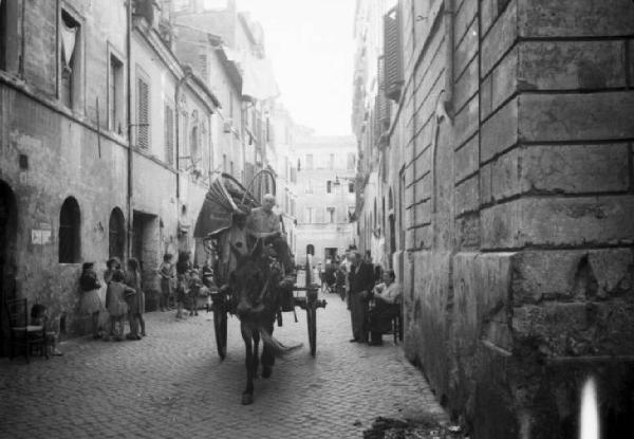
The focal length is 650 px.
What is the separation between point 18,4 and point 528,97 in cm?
960

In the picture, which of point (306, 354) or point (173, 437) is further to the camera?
point (306, 354)

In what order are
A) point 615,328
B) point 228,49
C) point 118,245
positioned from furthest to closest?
point 228,49
point 118,245
point 615,328

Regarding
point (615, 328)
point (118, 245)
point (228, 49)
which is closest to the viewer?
point (615, 328)

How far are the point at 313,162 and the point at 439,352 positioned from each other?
201ft

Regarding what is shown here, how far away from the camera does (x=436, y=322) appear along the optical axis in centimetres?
709

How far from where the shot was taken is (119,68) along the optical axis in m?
16.1

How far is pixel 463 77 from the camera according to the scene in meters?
5.78

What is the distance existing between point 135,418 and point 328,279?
78.4ft

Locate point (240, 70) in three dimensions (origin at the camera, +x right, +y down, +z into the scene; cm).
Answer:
(-385, -749, 3266)

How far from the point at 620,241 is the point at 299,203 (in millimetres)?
60495

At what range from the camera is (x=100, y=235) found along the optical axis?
46.9 feet

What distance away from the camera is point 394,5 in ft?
47.5

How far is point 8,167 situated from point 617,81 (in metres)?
9.18

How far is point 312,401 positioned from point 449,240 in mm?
2266

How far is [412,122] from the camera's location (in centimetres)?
952

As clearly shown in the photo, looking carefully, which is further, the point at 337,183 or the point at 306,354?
the point at 337,183

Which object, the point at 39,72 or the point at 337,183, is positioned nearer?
the point at 39,72

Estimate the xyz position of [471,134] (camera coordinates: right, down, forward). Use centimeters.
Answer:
(127, -70, 534)

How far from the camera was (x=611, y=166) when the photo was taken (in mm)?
3961

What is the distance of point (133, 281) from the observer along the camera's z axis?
12.8 meters

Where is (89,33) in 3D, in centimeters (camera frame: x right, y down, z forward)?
(-487, -397, 1388)

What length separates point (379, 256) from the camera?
21.2 metres
